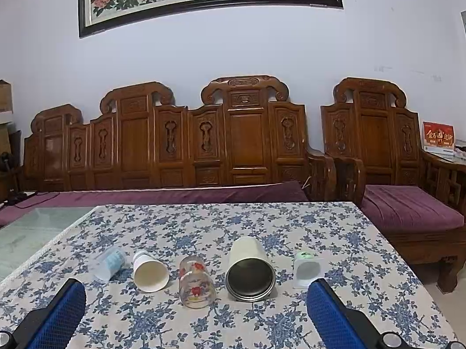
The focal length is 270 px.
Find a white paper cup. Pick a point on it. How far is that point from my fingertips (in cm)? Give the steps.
Where the fingertips would meet: pixel (198, 281), depth ≈ 12.9 cm
White paper cup: pixel (152, 276), depth ≈ 52.7 cm
Ahead = object depth - fingertip depth = 52.7 - 12.9 = 39.8 cm
Right of the fingertips ≈ -8.8 cm
Down from the fingertips ≈ 10.3 cm
Straight-line distance = sqrt(ahead^2 + right^2 + down^2) = sqrt(39.8^2 + (-8.8)^2 + 10.3^2) = 42.0 cm
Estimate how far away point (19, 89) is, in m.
1.836
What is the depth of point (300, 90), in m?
1.456
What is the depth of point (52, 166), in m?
1.880
